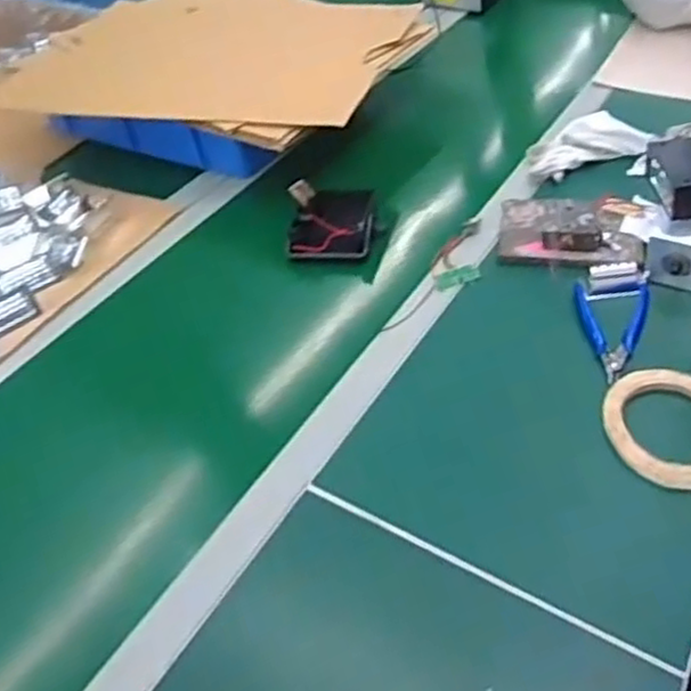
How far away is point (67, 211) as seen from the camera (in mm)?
966

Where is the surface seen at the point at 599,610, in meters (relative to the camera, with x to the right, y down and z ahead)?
(0.217, 0.215, 0.679)

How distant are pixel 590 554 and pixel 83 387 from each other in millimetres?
587

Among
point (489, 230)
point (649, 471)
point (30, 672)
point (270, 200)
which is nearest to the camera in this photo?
point (649, 471)

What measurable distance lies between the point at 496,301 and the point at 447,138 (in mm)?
682

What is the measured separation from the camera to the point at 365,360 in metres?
0.746

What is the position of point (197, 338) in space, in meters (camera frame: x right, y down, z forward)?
(-0.190, -0.020, 1.062)

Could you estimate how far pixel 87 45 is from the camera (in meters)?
1.118

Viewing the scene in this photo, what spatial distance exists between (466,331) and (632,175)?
1.007 ft

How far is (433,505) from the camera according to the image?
0.711 metres

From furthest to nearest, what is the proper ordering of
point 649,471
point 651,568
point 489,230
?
point 489,230
point 651,568
point 649,471

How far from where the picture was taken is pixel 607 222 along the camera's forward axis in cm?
79.9

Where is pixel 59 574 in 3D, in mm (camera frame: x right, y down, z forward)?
(-311, 241, 968)

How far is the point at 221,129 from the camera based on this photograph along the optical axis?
2.925 feet

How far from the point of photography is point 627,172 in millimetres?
861

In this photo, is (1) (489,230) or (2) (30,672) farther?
(2) (30,672)

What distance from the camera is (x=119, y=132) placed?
1077 millimetres

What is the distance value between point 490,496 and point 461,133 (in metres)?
0.838

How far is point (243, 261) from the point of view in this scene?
1.025 metres

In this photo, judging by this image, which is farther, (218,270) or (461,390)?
(218,270)

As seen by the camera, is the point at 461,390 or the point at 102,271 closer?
the point at 461,390

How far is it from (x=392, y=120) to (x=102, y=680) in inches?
37.10

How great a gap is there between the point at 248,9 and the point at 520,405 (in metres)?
0.763
